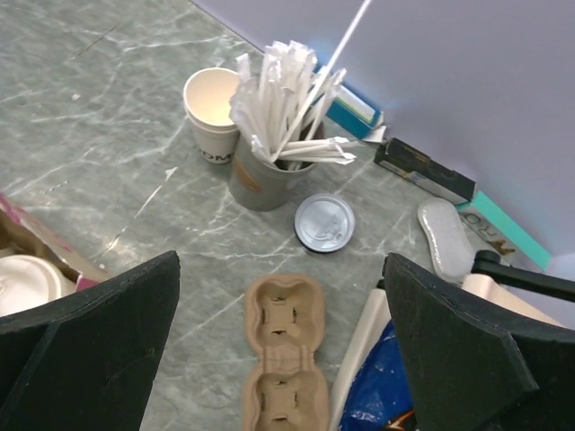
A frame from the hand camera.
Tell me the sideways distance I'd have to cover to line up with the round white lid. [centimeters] right 5.1
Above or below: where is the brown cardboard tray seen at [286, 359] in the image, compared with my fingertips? below
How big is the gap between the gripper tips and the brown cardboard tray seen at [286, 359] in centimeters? 33.7
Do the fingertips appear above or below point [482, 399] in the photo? above
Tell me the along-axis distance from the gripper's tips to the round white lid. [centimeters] 26.6
